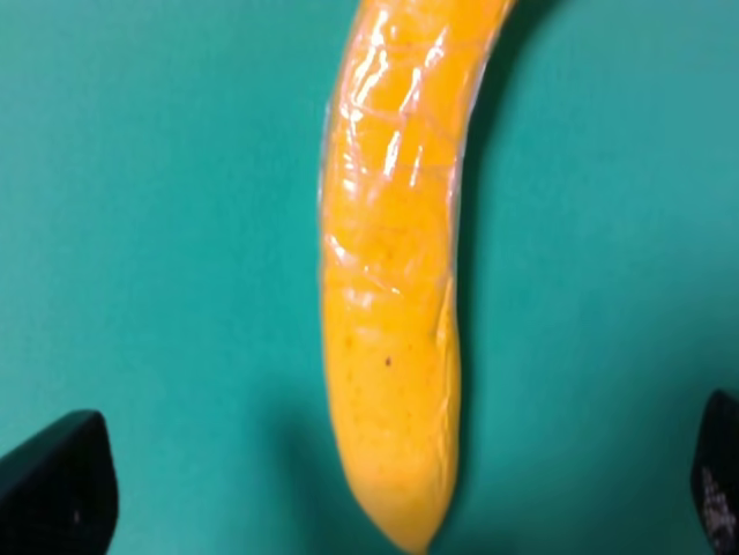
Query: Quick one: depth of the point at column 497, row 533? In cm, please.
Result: 14.7
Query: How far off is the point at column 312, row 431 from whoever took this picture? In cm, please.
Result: 15.0
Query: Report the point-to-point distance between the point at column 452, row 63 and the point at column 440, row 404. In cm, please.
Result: 6.4
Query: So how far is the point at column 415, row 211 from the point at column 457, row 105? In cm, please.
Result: 2.1
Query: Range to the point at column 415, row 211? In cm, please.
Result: 13.1
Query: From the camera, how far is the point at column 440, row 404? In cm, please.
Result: 13.4
